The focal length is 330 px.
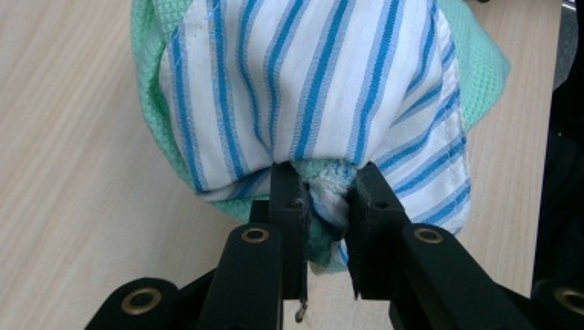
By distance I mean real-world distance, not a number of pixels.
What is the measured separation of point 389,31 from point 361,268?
58mm

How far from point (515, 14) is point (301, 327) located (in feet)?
0.936

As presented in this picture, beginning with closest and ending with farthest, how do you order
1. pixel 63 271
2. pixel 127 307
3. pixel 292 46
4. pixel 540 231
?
pixel 127 307 < pixel 292 46 < pixel 63 271 < pixel 540 231

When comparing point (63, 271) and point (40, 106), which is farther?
point (40, 106)

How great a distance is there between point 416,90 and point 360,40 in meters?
0.022

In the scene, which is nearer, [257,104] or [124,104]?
[257,104]

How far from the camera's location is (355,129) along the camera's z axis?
0.084 meters

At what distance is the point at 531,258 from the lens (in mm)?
213

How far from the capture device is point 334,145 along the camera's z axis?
3.32 inches

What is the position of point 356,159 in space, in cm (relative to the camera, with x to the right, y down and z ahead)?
(1.7, -0.1, 8.6)

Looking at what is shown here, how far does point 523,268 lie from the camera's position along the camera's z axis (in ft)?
0.692

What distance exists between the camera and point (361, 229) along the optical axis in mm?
80

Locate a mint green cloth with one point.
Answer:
[152, 63]

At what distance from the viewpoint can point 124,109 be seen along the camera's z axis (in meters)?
0.205

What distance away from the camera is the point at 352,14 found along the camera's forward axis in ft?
0.268

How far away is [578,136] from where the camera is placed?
36.9 centimetres

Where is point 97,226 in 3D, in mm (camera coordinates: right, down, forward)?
(-110, 35, 186)

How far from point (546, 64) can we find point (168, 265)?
1.004ft
